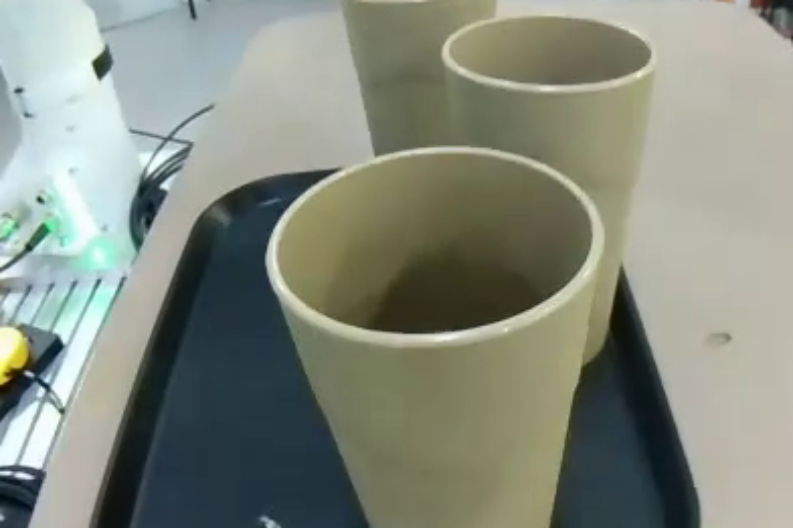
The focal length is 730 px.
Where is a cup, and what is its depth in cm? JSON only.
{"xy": [433, 274], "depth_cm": 24.0}
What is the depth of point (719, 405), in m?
0.347
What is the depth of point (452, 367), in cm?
16.0
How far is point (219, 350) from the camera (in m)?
0.386
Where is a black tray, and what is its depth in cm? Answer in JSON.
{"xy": [227, 442], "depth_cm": 33.9}
